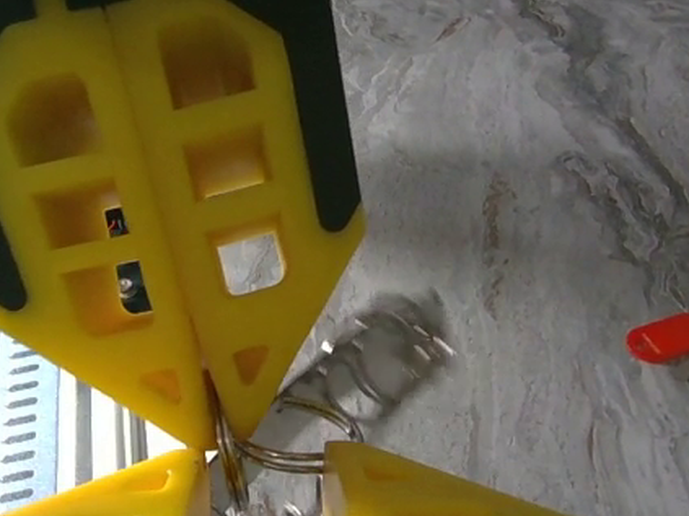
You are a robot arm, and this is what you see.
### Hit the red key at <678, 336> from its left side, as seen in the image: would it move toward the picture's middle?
no

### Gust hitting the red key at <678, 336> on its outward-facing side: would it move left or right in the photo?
left

